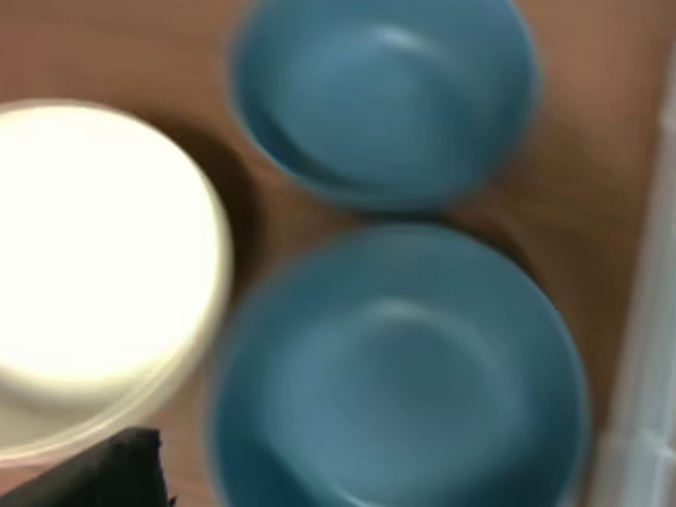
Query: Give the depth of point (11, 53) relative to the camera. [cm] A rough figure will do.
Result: It's about 46 cm away.
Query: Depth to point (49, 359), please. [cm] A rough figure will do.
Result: I'd say 39 cm.
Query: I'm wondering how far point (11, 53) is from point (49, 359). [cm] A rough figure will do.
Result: Estimated: 20 cm.
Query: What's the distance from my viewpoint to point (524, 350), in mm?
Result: About 349 mm from the camera.
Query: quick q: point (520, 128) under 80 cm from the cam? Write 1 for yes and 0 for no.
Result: 1
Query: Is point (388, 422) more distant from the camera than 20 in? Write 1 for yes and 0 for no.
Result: 0
